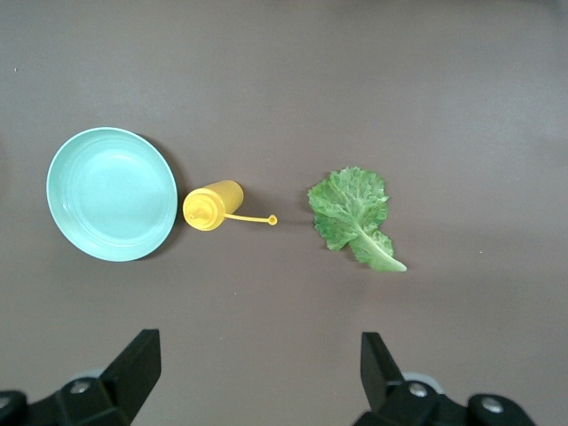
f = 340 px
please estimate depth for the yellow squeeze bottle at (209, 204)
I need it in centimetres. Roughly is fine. About 37 cm
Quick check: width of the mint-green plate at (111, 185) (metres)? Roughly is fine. About 0.20 m
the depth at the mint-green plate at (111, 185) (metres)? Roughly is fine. About 0.52 m
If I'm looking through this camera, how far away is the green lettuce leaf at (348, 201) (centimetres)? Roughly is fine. About 49 cm
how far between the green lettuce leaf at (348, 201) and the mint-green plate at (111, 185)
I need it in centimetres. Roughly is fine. About 36 cm
